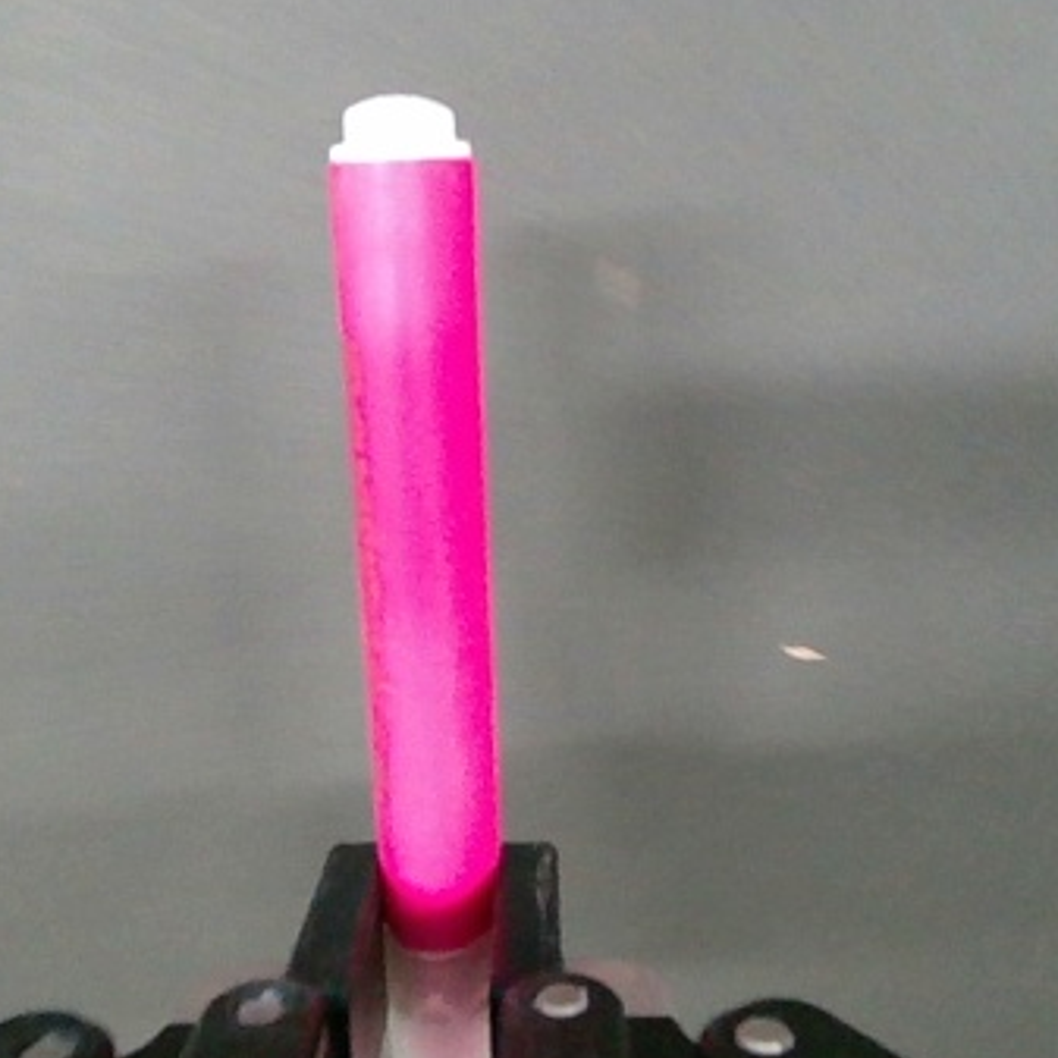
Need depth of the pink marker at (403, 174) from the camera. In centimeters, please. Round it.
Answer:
12
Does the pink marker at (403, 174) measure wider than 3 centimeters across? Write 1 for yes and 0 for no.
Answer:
0
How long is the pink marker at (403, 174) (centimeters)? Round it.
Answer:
10
